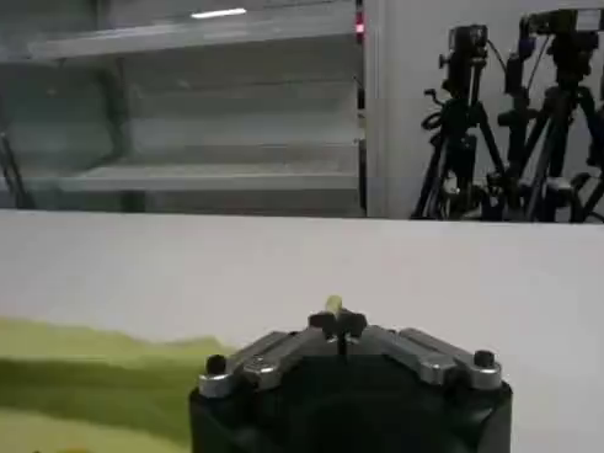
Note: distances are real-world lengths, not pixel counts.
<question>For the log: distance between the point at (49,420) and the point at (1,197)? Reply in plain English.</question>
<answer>It's about 131.4 centimeters.</answer>
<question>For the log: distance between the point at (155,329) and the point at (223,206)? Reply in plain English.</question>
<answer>It's about 116.5 centimeters.</answer>
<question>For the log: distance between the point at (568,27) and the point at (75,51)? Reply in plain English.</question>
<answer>It's about 124.5 centimeters.</answer>
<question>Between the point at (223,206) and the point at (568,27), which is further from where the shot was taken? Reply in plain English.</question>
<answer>Farther: the point at (223,206)</answer>
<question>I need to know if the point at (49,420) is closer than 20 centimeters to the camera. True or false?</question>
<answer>false</answer>
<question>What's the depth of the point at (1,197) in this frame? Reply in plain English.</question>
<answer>132.0 centimeters from the camera.</answer>
